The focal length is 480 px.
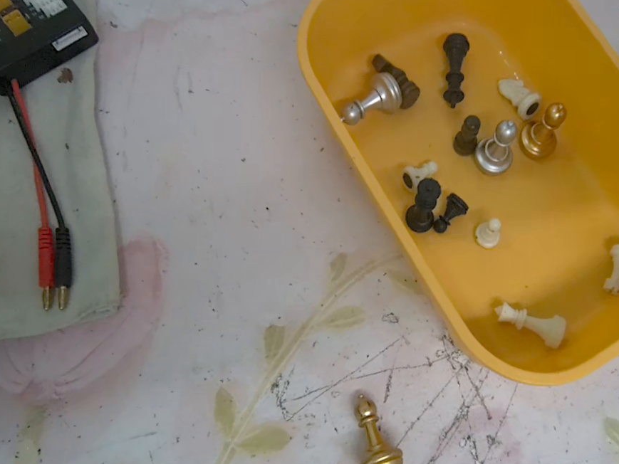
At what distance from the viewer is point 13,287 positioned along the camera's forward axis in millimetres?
305

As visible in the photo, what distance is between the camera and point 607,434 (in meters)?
0.248

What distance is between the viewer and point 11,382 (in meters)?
0.300

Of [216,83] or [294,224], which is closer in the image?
[294,224]

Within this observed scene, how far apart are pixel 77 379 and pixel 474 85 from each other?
302mm

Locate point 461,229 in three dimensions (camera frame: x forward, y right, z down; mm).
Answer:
(297, 99, -1)

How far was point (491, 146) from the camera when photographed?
29.6 centimetres

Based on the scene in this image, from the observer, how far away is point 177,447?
0.277 m

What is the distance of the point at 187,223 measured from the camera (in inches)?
12.66

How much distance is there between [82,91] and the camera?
0.347 meters

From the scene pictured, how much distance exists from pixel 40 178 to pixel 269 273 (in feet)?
0.476

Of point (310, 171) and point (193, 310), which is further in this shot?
point (310, 171)

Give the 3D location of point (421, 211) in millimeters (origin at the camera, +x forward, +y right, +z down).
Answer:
(283, 69, -11)

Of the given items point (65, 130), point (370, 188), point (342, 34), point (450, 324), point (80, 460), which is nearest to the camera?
point (450, 324)

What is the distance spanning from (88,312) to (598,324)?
299 mm

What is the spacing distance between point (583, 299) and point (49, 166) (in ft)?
1.110

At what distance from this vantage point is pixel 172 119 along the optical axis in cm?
34.7

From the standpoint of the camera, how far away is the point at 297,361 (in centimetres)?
28.5

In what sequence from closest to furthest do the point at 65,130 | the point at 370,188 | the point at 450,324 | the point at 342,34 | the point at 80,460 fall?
the point at 450,324 < the point at 370,188 < the point at 80,460 < the point at 342,34 < the point at 65,130

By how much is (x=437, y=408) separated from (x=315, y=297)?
9.6cm

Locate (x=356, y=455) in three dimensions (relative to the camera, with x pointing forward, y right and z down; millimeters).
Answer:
(264, 28, 120)

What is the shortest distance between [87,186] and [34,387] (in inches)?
4.44

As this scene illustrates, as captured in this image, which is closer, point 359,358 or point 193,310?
point 359,358
